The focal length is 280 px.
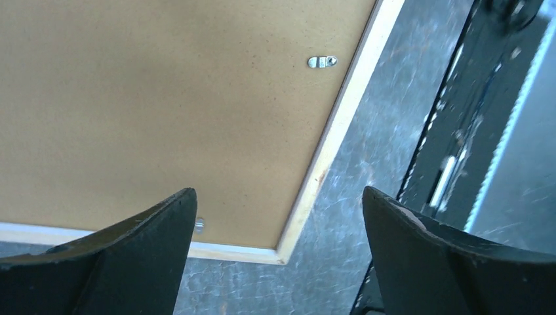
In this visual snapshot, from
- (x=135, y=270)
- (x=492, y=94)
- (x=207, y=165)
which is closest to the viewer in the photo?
(x=135, y=270)

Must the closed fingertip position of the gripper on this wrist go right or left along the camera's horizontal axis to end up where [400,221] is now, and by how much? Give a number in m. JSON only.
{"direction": "right", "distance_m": 0.044}

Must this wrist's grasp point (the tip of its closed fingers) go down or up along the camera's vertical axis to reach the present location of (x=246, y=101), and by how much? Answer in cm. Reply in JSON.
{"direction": "up", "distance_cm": 6.3}

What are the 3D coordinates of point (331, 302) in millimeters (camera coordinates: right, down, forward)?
(63, 186, 365)

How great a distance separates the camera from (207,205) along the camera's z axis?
27.3 cm

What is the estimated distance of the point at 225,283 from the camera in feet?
1.078

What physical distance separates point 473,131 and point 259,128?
0.300 m

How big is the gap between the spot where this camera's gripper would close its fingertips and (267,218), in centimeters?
15.1

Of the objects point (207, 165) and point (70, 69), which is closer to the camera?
point (70, 69)

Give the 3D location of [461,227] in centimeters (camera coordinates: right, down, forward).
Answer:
(24.8, 9.5, 38.9)

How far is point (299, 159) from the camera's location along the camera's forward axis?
25.8cm

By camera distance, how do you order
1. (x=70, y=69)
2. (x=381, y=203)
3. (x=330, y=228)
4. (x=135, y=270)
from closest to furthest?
(x=135, y=270), (x=381, y=203), (x=70, y=69), (x=330, y=228)

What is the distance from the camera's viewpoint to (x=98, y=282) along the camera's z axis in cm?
6.9

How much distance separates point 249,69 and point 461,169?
32.3 centimetres

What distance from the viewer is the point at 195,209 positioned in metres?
0.145

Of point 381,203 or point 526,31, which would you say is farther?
point 526,31

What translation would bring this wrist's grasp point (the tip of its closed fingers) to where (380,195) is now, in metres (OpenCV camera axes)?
(0.046, -0.002, -0.023)

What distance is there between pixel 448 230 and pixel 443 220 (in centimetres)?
34.0

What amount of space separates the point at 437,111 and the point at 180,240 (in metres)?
0.350

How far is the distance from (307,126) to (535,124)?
36.8 cm

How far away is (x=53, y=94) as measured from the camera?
0.662 feet

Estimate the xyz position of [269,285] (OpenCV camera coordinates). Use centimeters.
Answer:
(-1.5, 15.4, 34.2)

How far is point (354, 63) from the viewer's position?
21.5 cm

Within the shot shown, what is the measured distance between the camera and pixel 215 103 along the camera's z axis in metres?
0.221

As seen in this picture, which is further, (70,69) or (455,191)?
(455,191)

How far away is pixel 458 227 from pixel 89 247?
435 millimetres

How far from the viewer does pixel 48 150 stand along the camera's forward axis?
0.730ft
